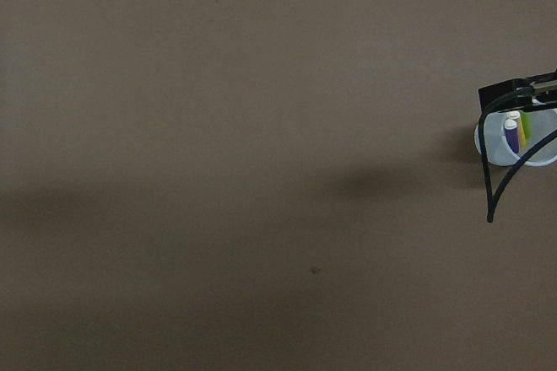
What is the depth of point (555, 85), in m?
0.540
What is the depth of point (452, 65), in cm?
89.4
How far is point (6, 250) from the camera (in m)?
0.848
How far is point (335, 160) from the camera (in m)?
0.875
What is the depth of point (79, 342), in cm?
82.5
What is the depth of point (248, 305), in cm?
84.4
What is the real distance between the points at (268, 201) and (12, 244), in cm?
38.3
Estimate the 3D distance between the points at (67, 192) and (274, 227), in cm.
31.2
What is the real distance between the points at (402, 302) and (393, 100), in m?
0.299
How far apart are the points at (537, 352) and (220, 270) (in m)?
0.471
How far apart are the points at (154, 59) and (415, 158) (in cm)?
42.5
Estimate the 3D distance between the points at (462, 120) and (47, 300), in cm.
67.5
